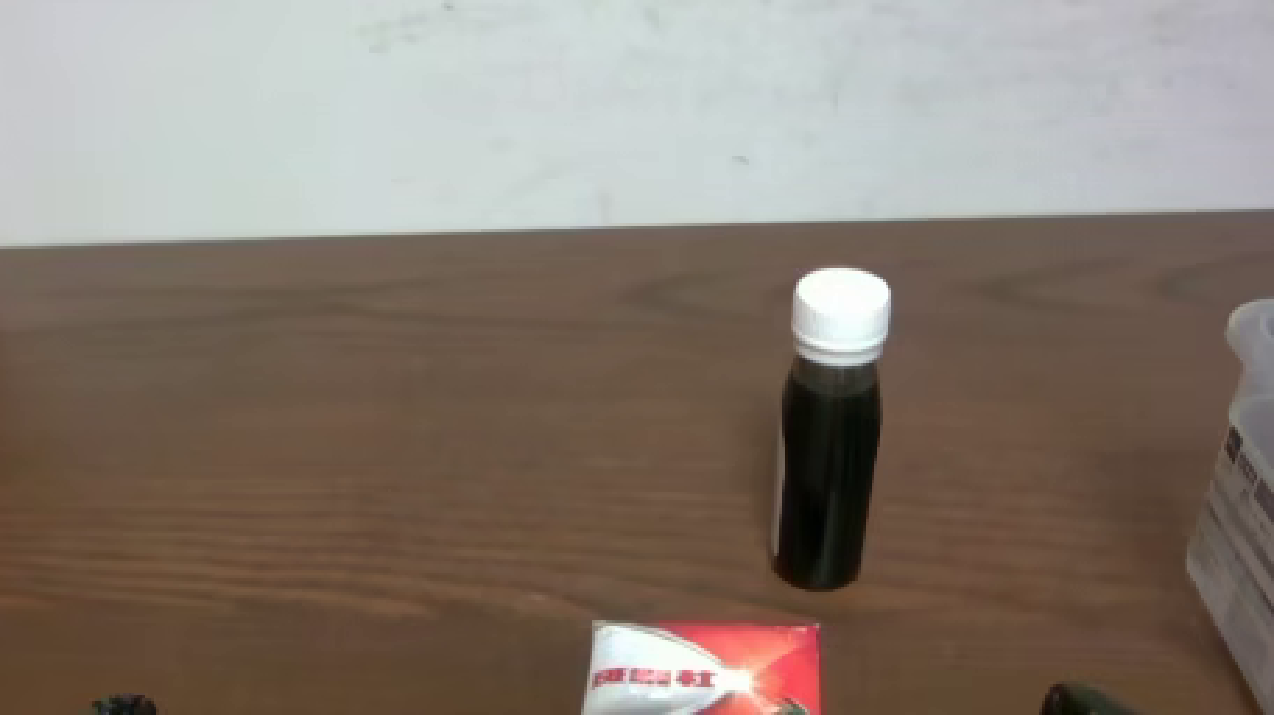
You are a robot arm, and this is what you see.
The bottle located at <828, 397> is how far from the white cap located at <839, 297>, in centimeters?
The Euclidean distance from the white cap located at <839, 297> to the bottle located at <828, 397> measures 3.4 centimeters.

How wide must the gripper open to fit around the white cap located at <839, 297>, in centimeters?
To grasp the white cap located at <839, 297>, the gripper must open about 2.8 centimeters.

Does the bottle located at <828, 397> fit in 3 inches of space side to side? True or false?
true

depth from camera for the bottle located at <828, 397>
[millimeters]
From the viewpoint of this photo, the bottle located at <828, 397> is 289 millimeters away.

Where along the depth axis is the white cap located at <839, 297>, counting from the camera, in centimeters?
Looking through the camera, the white cap located at <839, 297> is about 27.4 centimeters away.

